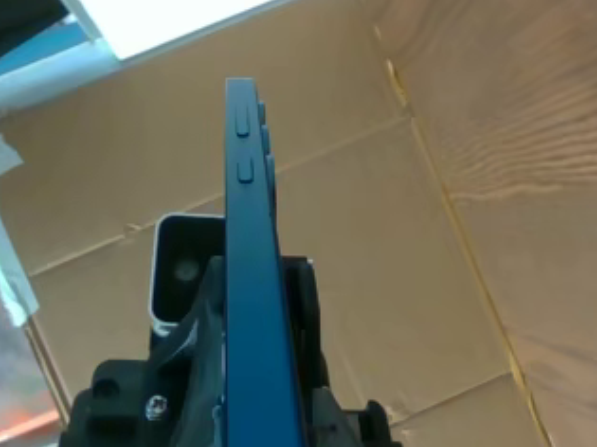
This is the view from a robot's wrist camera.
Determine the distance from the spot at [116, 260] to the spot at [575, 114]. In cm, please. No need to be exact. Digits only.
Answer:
57
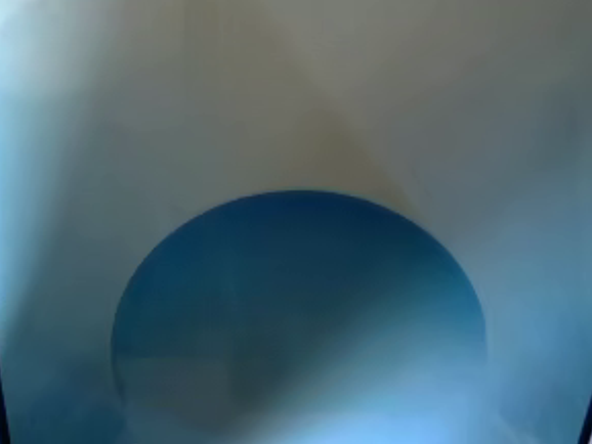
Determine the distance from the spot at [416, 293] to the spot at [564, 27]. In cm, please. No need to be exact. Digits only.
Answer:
3
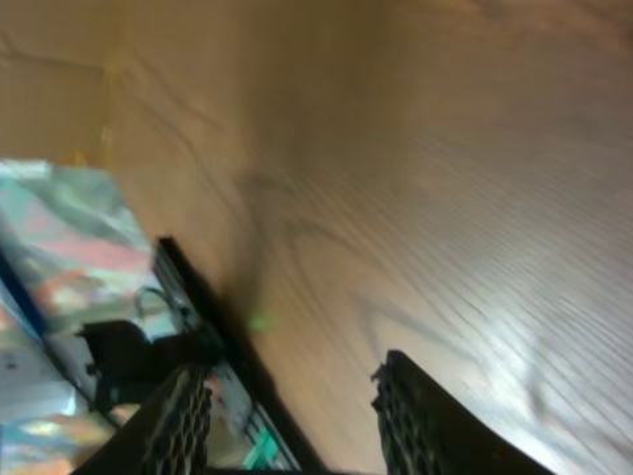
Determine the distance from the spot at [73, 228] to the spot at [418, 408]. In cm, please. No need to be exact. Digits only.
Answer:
103
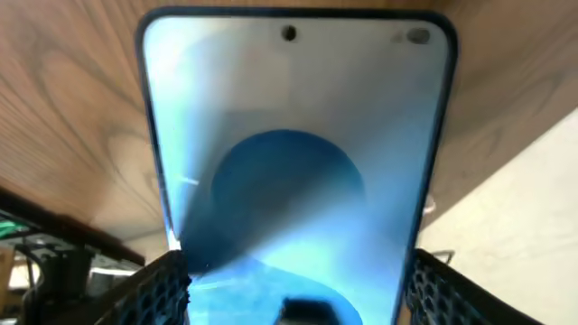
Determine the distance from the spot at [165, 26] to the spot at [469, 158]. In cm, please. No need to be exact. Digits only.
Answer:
52
